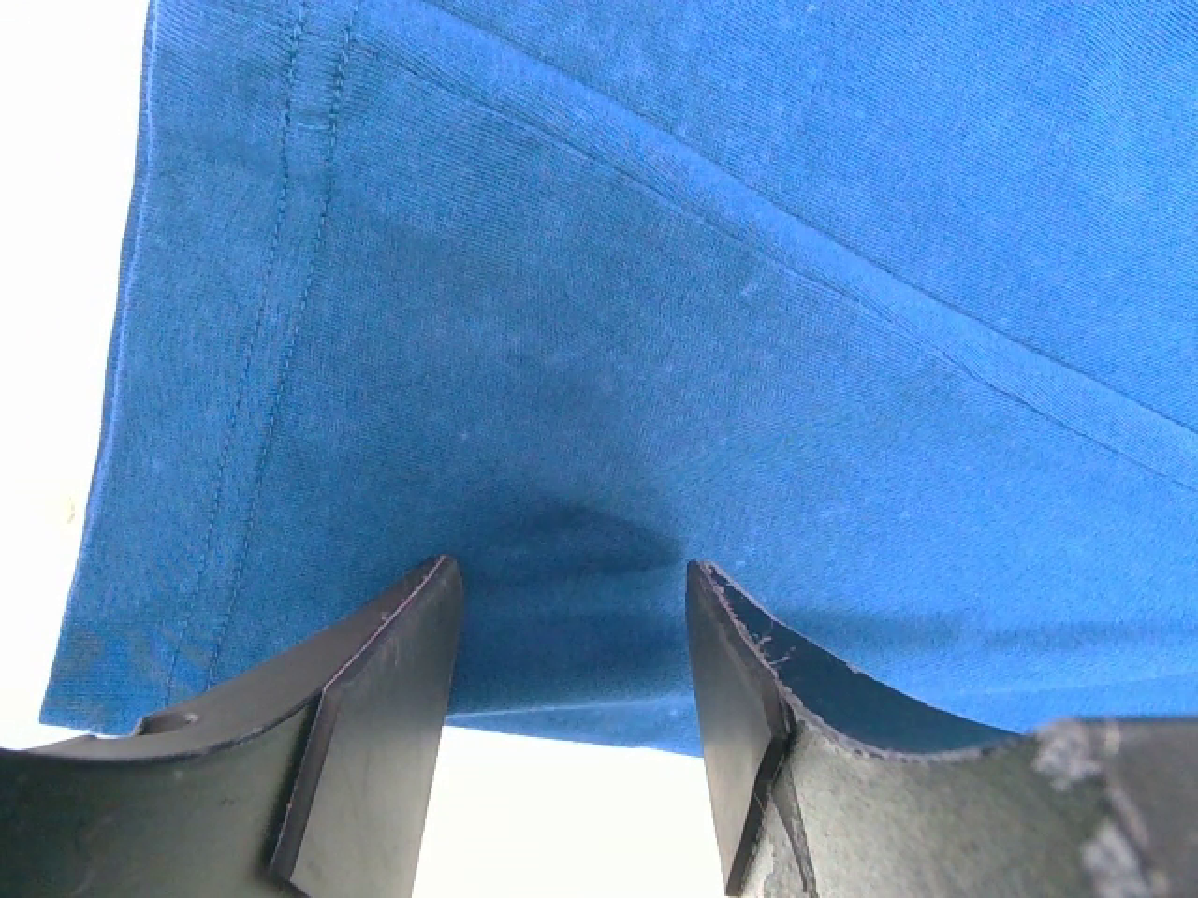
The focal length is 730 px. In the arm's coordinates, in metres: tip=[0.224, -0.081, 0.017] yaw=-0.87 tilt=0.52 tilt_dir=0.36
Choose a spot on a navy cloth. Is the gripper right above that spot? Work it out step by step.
Navy cloth: at (581, 298)
Going straight down, the gripper lands at: (565, 559)
Gap right in the picture ≈ 0.003 m
Gap up in the picture ≈ 0.055 m
Picture right, in the arm's axes = (cos(yaw), sin(yaw)) = (cos(-0.87), sin(-0.87)) = (0.645, -0.764)
Picture up, in the arm's axes = (-sin(yaw), cos(yaw)) = (0.764, 0.645)
Move = gap right × picture right + gap up × picture up = 0.003 × (0.645, -0.764) + 0.055 × (0.764, 0.645) = (0.044, 0.033) m
Goal = tip + move = (0.224, -0.081) + (0.044, 0.033) = (0.268, -0.048) m
Distance to move = √(0.044² + 0.033²) = 0.055 m
Lined up (within 0.02 m)? 0.055 ≥ 0.02, so no
